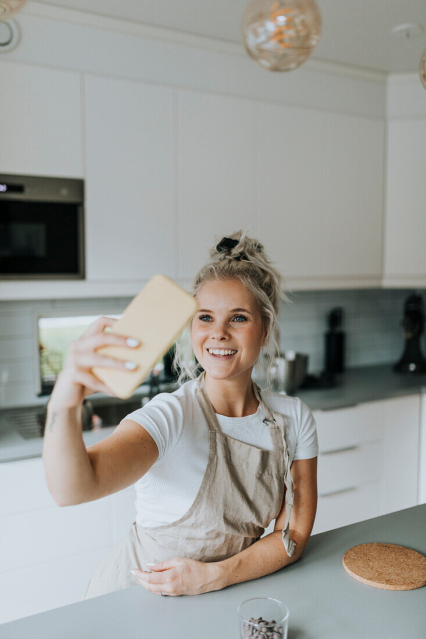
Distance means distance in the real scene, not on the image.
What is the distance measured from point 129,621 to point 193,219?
75.2 inches

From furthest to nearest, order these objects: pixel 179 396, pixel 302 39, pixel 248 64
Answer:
pixel 248 64 > pixel 179 396 > pixel 302 39

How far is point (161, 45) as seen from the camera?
247 centimetres

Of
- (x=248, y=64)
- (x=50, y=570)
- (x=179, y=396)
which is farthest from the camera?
(x=248, y=64)

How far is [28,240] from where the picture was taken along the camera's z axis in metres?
2.25

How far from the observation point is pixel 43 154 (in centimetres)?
226

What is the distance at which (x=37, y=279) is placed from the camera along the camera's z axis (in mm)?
2287

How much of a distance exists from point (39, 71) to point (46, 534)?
5.91 feet

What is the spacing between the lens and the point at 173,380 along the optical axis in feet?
9.27

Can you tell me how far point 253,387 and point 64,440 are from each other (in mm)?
697

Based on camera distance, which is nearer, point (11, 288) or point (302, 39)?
point (302, 39)

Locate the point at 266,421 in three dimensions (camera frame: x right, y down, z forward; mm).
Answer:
(134, 255, 1397)

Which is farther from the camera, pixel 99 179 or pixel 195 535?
pixel 99 179

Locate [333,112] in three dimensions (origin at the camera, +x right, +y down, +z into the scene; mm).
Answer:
(642, -1106, 2982)

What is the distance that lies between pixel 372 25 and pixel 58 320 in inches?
75.9

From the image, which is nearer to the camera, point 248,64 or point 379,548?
point 379,548

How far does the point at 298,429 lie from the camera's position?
1.42m

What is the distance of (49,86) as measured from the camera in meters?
2.23

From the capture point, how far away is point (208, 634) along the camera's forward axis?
97 centimetres

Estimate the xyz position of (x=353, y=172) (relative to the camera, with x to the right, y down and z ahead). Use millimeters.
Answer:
(778, -811, 3090)

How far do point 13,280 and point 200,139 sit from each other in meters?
1.07

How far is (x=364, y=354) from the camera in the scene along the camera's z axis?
12.1 feet

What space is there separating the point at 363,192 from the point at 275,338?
77.6 inches
